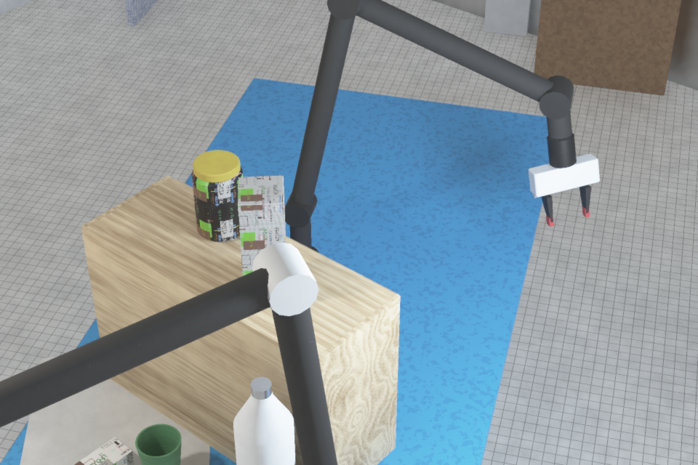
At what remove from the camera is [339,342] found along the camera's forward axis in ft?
5.712

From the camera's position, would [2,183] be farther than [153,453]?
Yes

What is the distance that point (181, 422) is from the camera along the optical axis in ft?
6.749

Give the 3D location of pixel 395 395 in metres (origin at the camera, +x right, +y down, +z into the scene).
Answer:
(0.075, 0.264, 1.946)

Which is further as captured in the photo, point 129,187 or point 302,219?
point 129,187

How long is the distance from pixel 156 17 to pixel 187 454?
126.99 inches

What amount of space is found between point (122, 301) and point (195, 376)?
0.588 ft

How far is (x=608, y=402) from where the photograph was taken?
10.364ft

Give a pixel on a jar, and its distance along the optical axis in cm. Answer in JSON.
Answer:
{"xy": [217, 195], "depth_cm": 187.1}

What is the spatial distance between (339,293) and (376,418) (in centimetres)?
23.2

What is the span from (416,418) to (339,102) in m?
1.077

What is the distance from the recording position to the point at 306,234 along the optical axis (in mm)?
2346

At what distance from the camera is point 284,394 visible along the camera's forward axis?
5.890 feet

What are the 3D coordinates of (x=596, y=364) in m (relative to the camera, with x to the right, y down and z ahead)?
(0.675, 0.360, 3.277)

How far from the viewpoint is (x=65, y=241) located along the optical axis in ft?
12.209

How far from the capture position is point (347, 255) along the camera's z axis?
2447 millimetres

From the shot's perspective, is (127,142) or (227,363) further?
(127,142)

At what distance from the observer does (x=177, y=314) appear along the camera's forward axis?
1.405 meters
